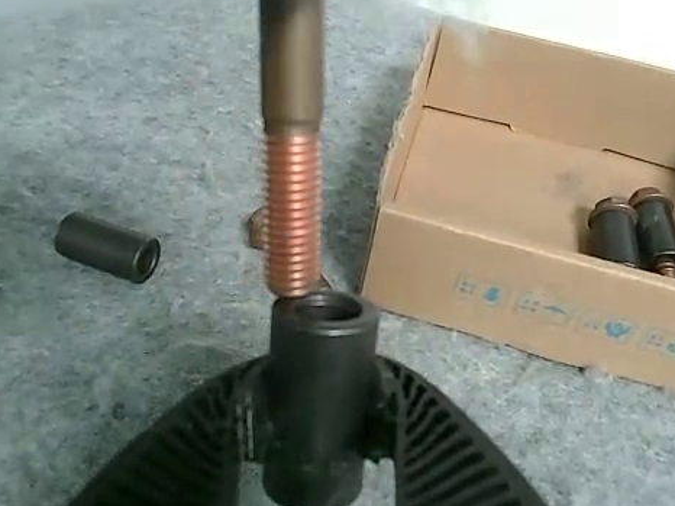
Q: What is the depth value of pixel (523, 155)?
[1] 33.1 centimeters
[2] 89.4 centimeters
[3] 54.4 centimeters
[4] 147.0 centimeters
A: 1
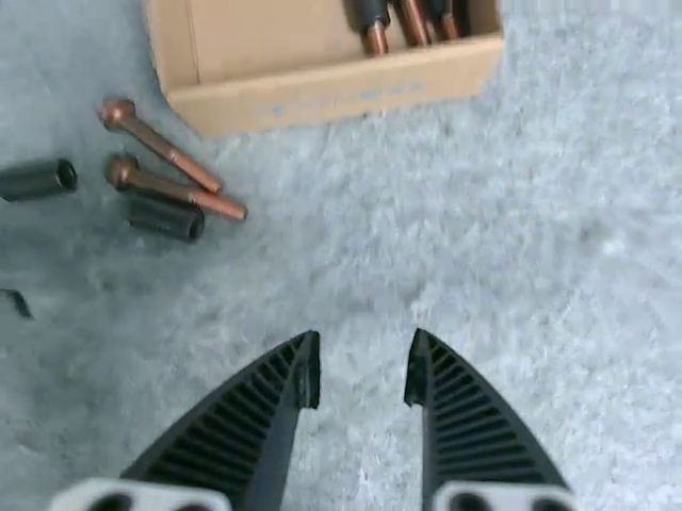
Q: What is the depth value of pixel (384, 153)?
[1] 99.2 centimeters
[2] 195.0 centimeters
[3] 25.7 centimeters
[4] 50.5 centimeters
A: 3
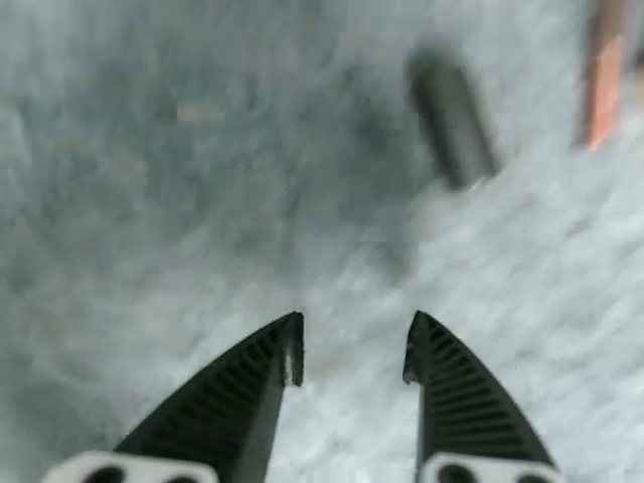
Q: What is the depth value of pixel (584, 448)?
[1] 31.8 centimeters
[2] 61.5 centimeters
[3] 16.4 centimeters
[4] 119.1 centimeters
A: 3
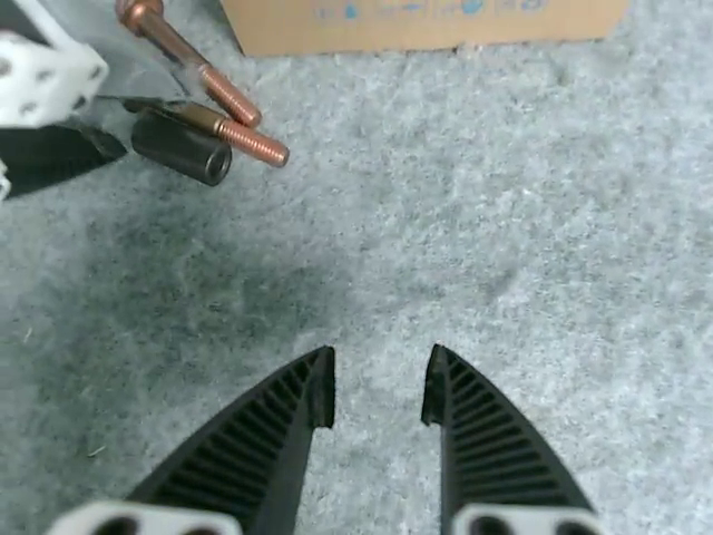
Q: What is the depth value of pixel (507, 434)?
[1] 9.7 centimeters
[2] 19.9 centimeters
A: 1
